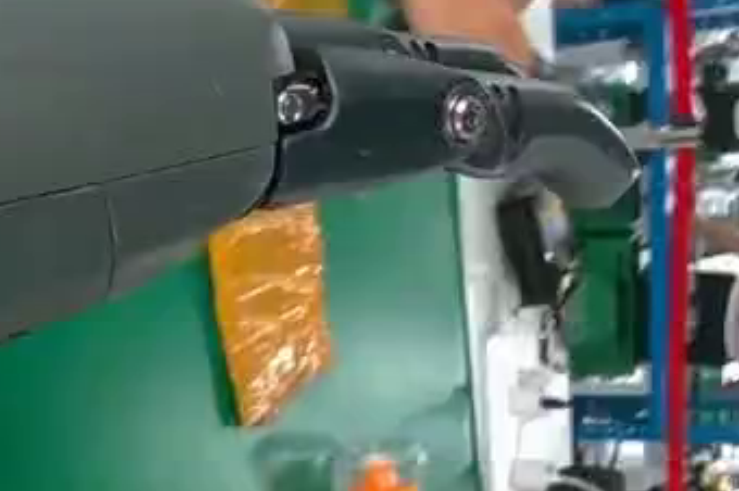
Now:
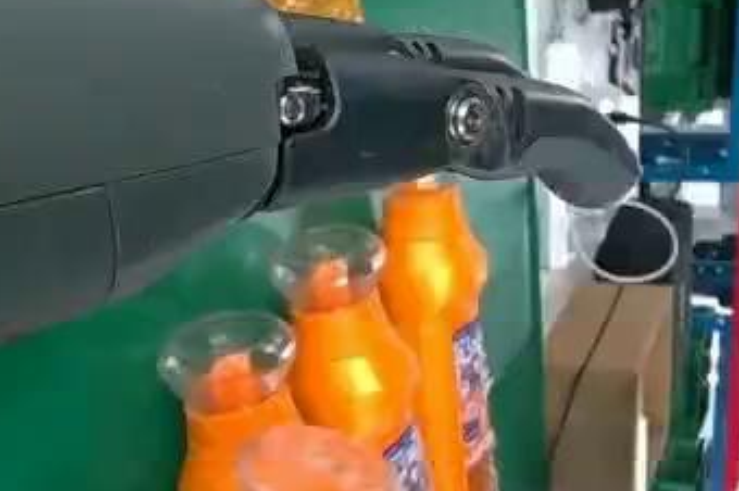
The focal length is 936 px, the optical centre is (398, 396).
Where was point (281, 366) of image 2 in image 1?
out of view
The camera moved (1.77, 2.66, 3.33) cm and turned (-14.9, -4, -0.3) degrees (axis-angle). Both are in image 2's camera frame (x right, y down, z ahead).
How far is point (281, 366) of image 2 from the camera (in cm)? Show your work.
In image 1: out of view, so can't triangulate
Depth by eye ≈ 40.2 cm
